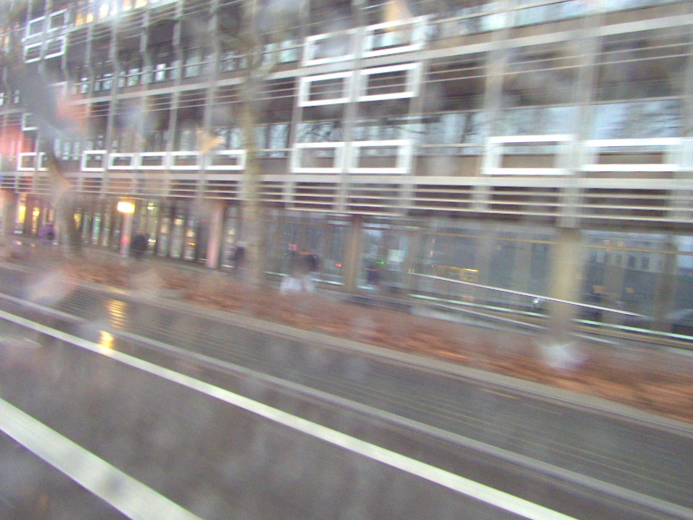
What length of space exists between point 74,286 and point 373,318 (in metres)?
8.33

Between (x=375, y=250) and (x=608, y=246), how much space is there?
14264 millimetres

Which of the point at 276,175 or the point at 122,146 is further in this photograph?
the point at 122,146

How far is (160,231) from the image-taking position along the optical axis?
90.7 ft

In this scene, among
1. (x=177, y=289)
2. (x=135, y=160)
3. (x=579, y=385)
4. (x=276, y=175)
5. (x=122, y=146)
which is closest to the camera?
(x=579, y=385)

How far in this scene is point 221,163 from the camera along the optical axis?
20.3 meters

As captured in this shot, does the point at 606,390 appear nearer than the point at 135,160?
Yes

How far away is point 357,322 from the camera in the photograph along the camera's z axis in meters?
8.94

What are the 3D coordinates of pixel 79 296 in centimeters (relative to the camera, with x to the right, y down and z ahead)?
(-637, 85, 1045)

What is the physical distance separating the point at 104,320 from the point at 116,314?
31.1 inches

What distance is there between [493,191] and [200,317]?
9017 mm

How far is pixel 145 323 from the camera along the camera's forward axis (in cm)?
799

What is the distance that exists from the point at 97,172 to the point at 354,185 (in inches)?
632

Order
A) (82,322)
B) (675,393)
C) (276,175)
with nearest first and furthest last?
1. (675,393)
2. (82,322)
3. (276,175)

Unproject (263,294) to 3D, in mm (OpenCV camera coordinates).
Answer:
(-2029, 821, 10615)

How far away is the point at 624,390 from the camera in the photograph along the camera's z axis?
19.7 feet

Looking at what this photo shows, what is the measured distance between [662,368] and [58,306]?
11387mm

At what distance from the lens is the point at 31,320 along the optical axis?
7.33 metres

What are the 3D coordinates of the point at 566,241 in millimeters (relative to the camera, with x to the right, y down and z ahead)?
(6675, -530, 12739)

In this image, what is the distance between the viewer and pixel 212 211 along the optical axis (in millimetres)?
25314

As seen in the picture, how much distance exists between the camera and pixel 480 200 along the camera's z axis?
12.9 m

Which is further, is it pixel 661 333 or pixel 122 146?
pixel 122 146

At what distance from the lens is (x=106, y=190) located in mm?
23280
